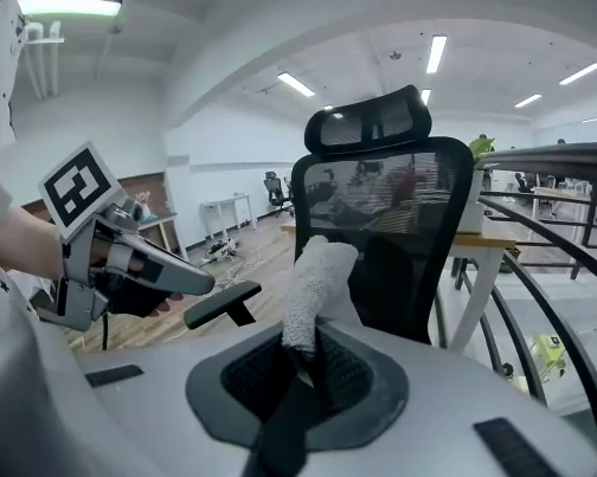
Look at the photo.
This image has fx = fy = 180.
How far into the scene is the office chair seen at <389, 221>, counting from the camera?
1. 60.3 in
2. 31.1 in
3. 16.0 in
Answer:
3. 16.0 in
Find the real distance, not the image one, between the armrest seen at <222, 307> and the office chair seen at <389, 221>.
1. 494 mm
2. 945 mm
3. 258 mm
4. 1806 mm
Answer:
1. 494 mm
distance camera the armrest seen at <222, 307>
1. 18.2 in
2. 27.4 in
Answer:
1. 18.2 in
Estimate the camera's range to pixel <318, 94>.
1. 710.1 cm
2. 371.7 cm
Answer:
2. 371.7 cm
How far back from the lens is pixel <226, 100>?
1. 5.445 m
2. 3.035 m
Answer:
2. 3.035 m
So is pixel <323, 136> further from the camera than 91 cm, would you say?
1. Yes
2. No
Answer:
2. No
